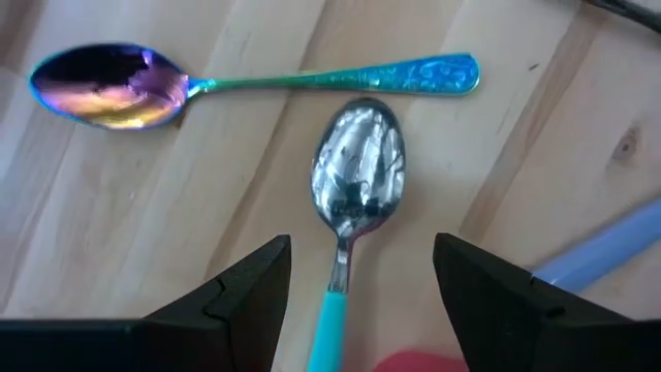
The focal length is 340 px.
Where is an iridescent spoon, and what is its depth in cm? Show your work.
Location: (114, 86)
Edge pixels: (31, 86), (474, 86)
Span in pixels = 474 - 31 = 443 px
True span ≈ 17.5 cm
Depth = focal length * true span / span in pixels = 340 * 17.5 / 443 = 13.4 cm
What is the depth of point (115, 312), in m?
0.16
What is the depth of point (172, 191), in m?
0.15
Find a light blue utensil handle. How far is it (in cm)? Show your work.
Location: (322, 358)
Edge pixels: (316, 330), (343, 336)
Span in pixels = sqrt((343 - 316)^2 + (336 - 330)^2) = 28 px
True span ≈ 1.2 cm
Depth = focal length * true span / span in pixels = 340 * 1.2 / 28 = 14.6 cm
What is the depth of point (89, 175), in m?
0.15
